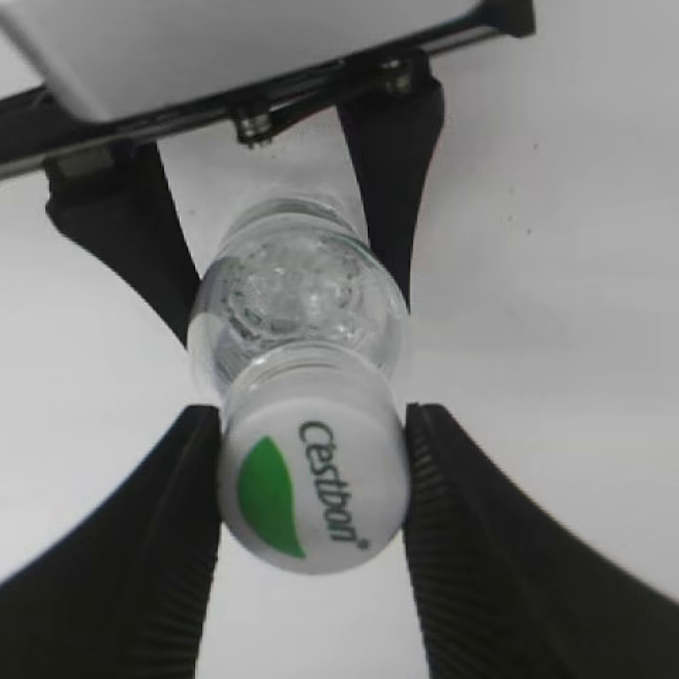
[INFO] gripper-frame offset to the bottle: Left by 0 centimeters, up by 1 centimeter and forward by 4 centimeters
[INFO] the white cap depth (from camera): 10 centimeters
